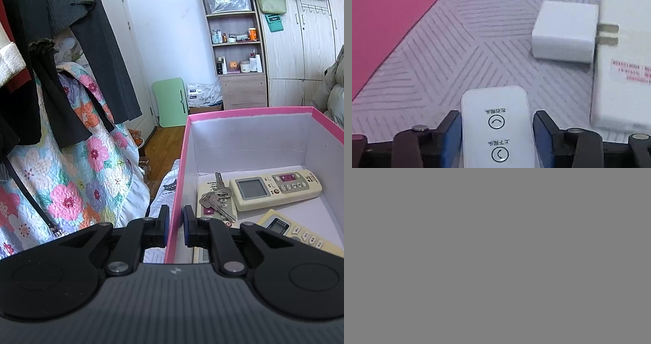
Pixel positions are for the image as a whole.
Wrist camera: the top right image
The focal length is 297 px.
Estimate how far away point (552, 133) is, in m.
0.103
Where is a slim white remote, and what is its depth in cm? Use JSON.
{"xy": [499, 142], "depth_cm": 12.8}
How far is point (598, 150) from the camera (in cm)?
8.1
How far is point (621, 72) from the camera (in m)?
0.172
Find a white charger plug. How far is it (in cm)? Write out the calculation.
Position in the image: (564, 37)
Edge pixels: (533, 28), (596, 34)
Apparent size = √((596 − 533)² + (34 − 28)²) = 63 px
Actual size ≈ 4.1 cm
Distance = focal length × actual size / apparent size = 297 × 4.1 / 63 = 19.3 cm
